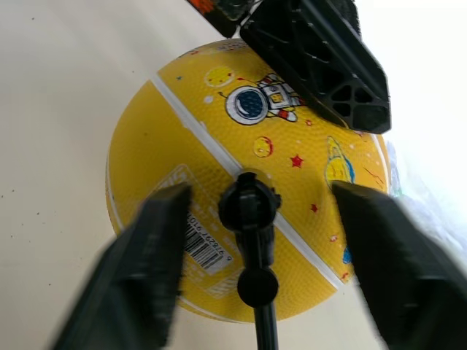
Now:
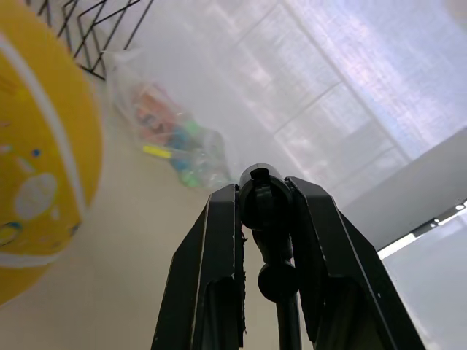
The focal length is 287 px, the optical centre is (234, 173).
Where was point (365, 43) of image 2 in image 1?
out of view
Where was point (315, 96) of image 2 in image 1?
out of view
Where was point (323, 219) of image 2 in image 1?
on the gripper
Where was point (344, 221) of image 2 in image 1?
on the gripper
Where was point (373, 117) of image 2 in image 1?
out of view
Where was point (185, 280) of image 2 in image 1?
on the gripper
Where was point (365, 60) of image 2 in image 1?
out of view
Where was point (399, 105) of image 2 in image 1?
out of view
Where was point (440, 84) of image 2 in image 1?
out of view
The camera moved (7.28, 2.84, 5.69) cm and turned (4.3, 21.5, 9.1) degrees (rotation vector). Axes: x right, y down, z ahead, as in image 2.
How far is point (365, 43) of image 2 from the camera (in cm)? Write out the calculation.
Match in image 1: out of view, so can't triangulate
Depth ≈ 66.5 cm
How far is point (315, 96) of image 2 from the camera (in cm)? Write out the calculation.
Match in image 1: out of view, so can't triangulate
Depth ≈ 73.0 cm
